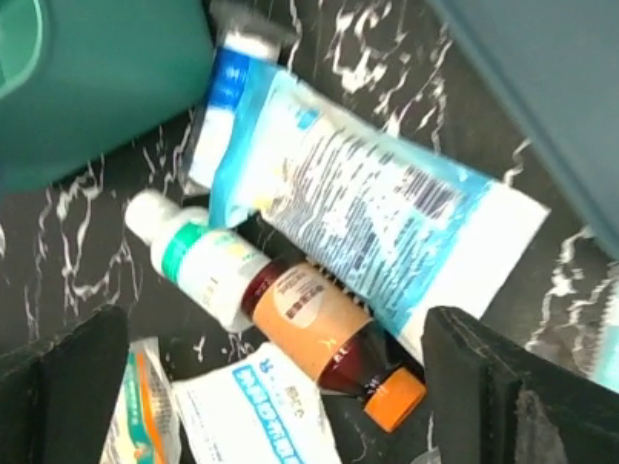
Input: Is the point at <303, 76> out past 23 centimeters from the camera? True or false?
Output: True
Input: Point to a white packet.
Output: <261, 450>
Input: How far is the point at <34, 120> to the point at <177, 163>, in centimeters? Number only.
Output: 9.6
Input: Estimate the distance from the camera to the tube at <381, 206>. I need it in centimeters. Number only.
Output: 29.1
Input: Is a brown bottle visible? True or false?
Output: True
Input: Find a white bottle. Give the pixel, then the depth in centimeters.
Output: <195, 261>, 32.6 centimeters
